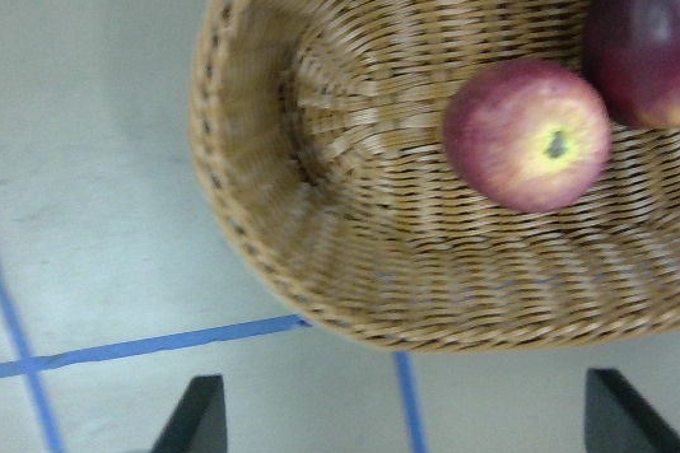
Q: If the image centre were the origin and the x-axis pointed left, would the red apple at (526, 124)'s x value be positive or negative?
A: negative
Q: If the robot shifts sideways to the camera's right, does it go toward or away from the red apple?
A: toward
